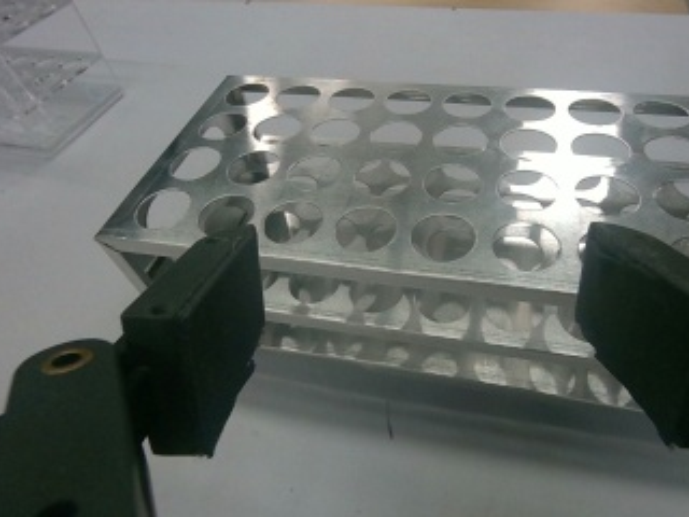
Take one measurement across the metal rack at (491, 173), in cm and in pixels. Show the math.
Actual span ≈ 11.1 cm
Opposite edges: (464, 375), (479, 86)
Apparent span = √((479 − 464)² + (375 − 86)²) = 289 px
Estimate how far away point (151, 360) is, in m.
0.070
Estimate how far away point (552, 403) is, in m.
0.178
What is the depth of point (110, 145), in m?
0.314
